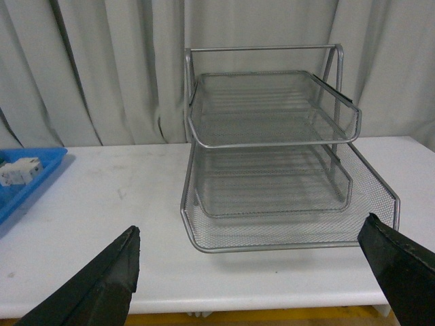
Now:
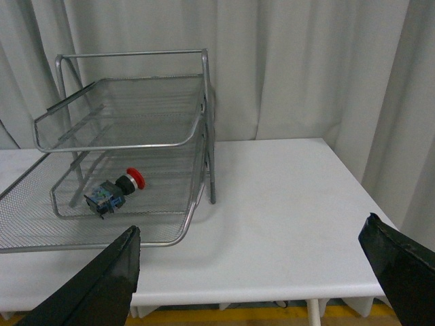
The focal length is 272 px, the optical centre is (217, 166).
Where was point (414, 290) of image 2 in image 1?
on the gripper
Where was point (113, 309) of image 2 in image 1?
on the gripper
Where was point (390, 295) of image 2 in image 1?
on the gripper
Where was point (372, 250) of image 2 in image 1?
on the gripper
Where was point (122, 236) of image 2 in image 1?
on the gripper
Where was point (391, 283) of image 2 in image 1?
on the gripper
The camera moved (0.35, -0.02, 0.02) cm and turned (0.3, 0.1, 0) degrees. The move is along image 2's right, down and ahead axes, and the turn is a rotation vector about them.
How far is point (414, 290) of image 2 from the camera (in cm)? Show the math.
In image 1: it moves with the camera, so can't triangulate
Depth by eye ≈ 7.5 cm
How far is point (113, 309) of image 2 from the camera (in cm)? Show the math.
In image 1: it moves with the camera, so can't triangulate
Depth by eye ≈ 7.9 cm
